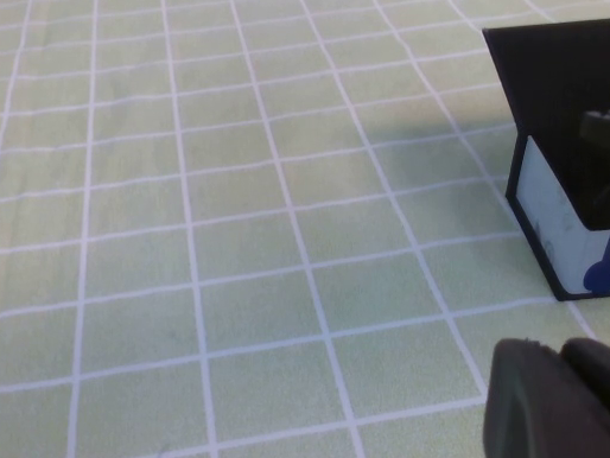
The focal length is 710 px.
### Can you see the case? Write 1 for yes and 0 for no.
1

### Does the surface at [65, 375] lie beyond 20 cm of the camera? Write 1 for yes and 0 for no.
1

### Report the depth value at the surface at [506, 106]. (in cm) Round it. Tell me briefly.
The depth of the surface at [506, 106] is 38 cm.

